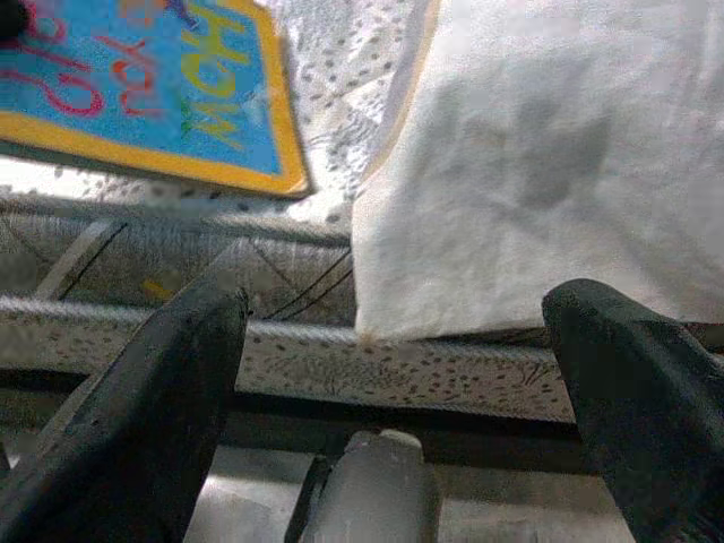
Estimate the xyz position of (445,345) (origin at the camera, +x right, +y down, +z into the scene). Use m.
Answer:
(0.047, 0.045, 0.266)

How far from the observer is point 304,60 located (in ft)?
1.095

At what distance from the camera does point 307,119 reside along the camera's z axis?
0.977 feet

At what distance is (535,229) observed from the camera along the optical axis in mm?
212

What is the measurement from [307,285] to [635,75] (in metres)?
0.178

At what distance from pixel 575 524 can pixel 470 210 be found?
50.6cm

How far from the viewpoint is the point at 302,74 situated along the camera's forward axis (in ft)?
1.063

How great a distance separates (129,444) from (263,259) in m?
0.200

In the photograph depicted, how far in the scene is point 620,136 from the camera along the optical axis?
183 mm

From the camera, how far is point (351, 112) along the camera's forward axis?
306mm

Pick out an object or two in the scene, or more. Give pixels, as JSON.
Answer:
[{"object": "blue cover", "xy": [146, 79]}]

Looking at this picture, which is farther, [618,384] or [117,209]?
[117,209]

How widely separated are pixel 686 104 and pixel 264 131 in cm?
21.0

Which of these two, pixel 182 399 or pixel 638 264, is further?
pixel 638 264

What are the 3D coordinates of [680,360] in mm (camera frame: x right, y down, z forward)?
(46, 13, 67)

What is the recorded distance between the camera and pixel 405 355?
0.306m

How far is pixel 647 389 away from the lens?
0.227 feet

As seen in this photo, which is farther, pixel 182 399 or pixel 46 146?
pixel 46 146
